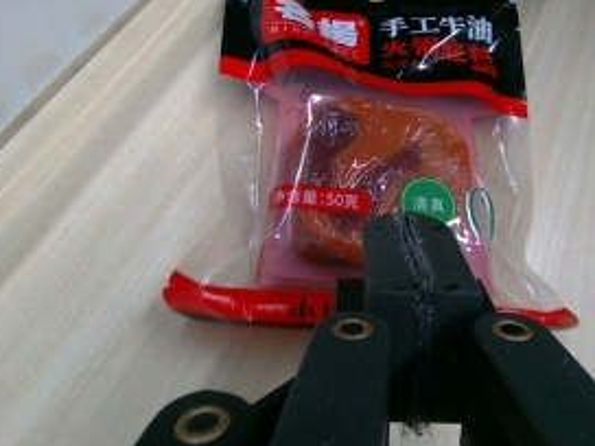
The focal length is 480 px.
Question: Which lies at the greater depth: the spot at x=561, y=49 or the spot at x=386, y=47?
Answer: the spot at x=561, y=49

Question: Which lies at the greater depth: the spot at x=204, y=189 or the spot at x=134, y=355?
Answer: the spot at x=204, y=189

Question: Which lies at the greater depth: the spot at x=423, y=145 or the spot at x=99, y=64?
Answer: the spot at x=99, y=64

Question: For this image, determine the depth of the spot at x=344, y=224.
Answer: 134mm

Question: Give me the direct distance from the spot at x=204, y=189 to the spot at x=561, y=49.
Answer: 171mm

